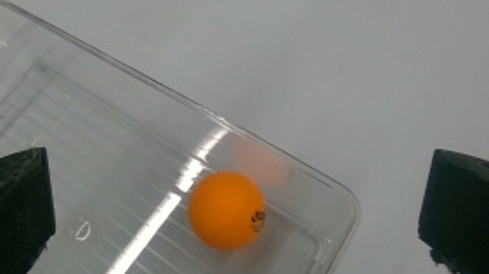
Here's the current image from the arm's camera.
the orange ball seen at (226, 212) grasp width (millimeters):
37
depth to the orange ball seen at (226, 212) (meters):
0.177
